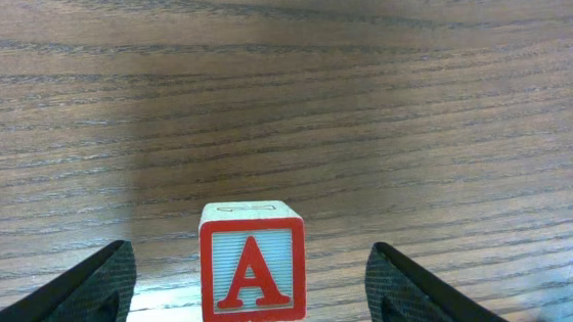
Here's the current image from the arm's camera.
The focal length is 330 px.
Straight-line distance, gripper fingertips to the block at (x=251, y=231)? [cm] 1.0 centimetres
